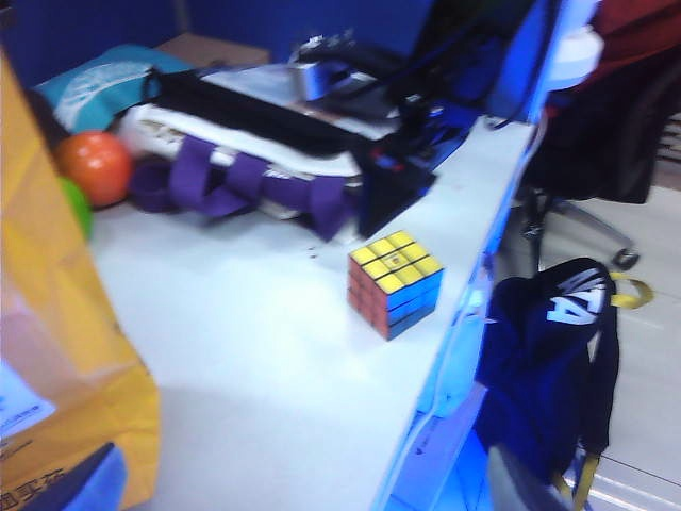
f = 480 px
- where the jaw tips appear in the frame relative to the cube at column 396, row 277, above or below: below
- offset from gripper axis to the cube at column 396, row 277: 4.4 centimetres to the right, 11.9 centimetres down
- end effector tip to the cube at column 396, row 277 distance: 29.0 centimetres
